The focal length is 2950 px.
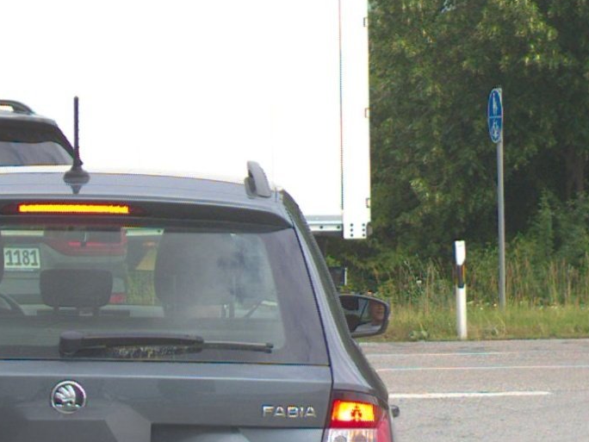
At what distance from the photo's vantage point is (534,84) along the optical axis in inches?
1519

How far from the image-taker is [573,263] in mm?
38999

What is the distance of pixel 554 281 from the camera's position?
38241mm

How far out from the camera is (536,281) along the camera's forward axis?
38.5 meters

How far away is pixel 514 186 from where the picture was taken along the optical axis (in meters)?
39.3

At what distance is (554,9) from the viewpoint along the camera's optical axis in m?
37.4

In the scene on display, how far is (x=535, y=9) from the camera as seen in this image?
3752cm

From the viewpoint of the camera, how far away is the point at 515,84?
3862cm

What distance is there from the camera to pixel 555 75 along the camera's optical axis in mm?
38078

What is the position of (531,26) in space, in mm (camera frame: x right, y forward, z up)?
(3034, 37792, 2470)
